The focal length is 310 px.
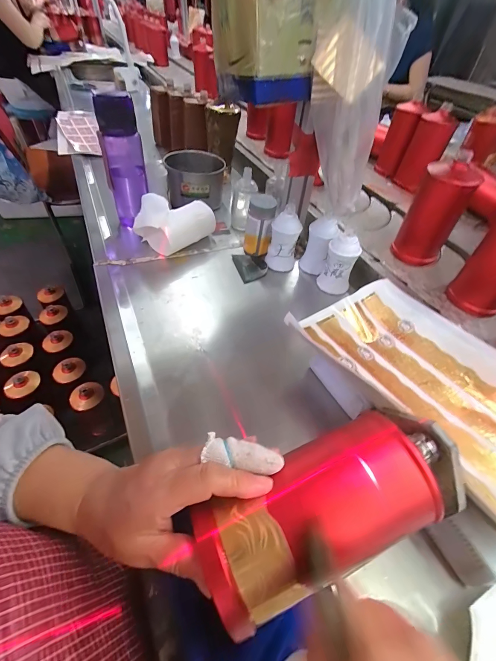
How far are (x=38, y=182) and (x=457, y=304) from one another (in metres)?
1.505

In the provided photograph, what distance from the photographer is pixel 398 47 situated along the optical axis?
392 millimetres

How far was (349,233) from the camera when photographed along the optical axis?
51.2 cm

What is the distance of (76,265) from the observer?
143.4 cm

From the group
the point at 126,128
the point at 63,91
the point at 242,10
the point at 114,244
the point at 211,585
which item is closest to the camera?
the point at 211,585

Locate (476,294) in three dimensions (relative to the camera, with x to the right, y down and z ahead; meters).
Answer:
(0.378, -0.060, 0.507)

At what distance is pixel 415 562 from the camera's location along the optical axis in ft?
0.963

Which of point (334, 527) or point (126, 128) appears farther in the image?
point (126, 128)

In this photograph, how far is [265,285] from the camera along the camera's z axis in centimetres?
62.6

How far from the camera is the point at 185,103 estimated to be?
81.5 cm

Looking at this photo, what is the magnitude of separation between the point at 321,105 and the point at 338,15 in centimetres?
8.9

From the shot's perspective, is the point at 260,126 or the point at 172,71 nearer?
the point at 260,126

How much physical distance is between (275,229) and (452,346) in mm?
339

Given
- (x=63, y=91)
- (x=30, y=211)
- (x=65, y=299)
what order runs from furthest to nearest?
1. (x=30, y=211)
2. (x=63, y=91)
3. (x=65, y=299)

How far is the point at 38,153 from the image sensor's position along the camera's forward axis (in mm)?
1426

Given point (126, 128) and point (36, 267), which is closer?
point (126, 128)

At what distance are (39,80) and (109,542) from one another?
8.202 ft

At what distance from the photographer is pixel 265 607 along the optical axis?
19.9cm

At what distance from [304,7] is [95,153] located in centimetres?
72.6

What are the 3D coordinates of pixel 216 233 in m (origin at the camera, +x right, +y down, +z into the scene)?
(-0.070, -0.216, 0.682)

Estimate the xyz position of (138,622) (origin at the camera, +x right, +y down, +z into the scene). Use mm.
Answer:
(-87, 231, 242)

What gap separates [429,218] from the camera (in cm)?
56.0

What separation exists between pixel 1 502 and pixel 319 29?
0.593 meters
